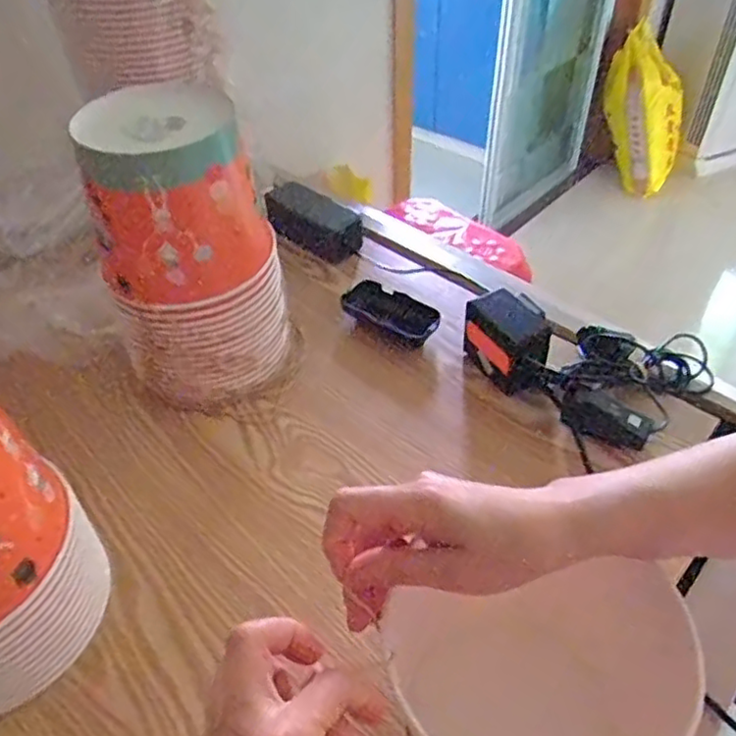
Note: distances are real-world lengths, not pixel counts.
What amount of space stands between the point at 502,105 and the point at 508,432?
5.496ft

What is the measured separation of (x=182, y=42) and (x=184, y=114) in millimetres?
234

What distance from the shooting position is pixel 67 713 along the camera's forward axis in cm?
44.0

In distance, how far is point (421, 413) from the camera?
2.051ft

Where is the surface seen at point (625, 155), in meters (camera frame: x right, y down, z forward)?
(0.821, -0.677, 2.096)

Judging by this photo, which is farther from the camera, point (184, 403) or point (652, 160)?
point (652, 160)

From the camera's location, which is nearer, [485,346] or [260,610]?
[260,610]

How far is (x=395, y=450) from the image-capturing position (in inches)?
23.52

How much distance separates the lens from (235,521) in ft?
1.801

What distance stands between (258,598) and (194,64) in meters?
0.568

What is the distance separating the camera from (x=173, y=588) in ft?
1.656

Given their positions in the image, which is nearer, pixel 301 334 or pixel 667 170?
pixel 301 334

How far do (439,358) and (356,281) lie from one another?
156 mm

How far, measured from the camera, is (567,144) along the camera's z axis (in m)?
2.334

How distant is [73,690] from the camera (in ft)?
1.483

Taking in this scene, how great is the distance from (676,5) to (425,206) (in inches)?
69.50

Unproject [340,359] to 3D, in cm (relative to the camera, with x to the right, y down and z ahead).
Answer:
(-2.9, -0.9, 67.9)

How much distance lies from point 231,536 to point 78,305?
0.321 meters

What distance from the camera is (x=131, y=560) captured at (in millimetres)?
521

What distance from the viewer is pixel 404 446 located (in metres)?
0.601

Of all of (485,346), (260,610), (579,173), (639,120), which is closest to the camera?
(260,610)

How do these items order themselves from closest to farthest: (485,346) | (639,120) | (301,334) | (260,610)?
(260,610) → (485,346) → (301,334) → (639,120)

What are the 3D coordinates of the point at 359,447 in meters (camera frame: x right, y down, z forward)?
(-0.008, 0.073, 0.599)
